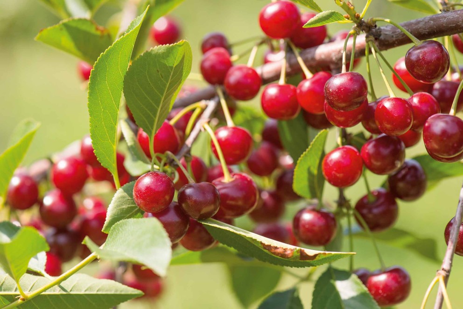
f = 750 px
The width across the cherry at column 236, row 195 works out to 0.02 m.
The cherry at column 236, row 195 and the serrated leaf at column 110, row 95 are 0.07 m apart.
